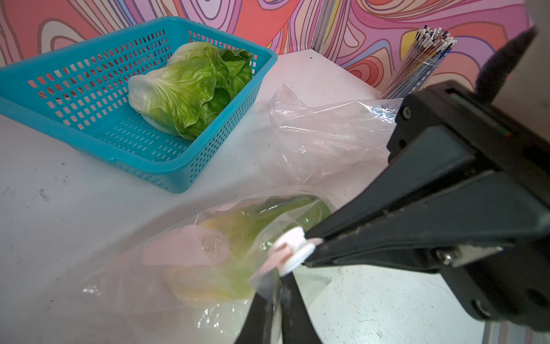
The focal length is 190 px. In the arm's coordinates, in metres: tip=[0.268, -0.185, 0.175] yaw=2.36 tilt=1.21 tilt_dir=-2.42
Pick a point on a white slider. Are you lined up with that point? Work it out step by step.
White slider: at (293, 250)
Spot straight below the gripper: (276, 277)
Gap right in the picture ≈ 0.003 m
Gap up in the picture ≈ 0.004 m
Picture right, in the arm's axes = (cos(yaw), sin(yaw)) = (cos(2.36), sin(2.36)) = (-0.710, 0.704)
Picture up, in the arm's axes = (-sin(yaw), cos(yaw)) = (-0.704, -0.710)
Move = gap right × picture right + gap up × picture up = 0.003 × (-0.710, 0.704) + 0.004 × (-0.704, -0.710) = (-0.005, -0.001) m
Target = tip + move = (0.268, -0.185) + (-0.005, -0.001) = (0.263, -0.186) m
Length of the move = √((-0.005)² + (-0.001)²) = 0.005 m
Lined up (within 0.02 m)? 0.005 < 0.02, so yes
